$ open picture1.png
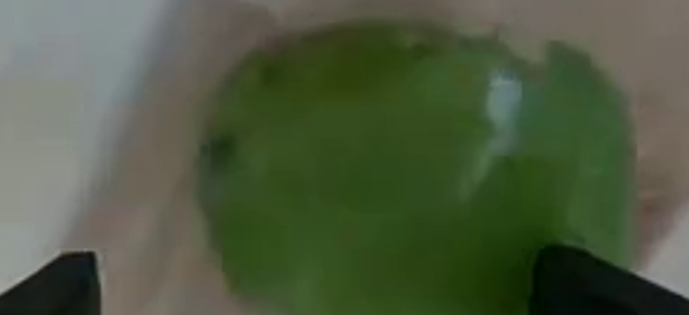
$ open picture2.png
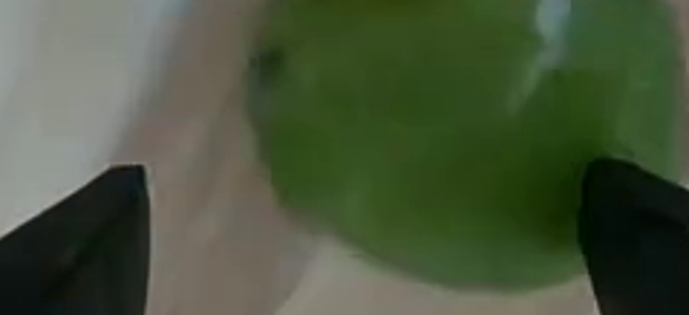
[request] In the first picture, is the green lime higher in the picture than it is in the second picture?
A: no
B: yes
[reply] A
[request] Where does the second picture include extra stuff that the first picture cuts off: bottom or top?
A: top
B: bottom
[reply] B
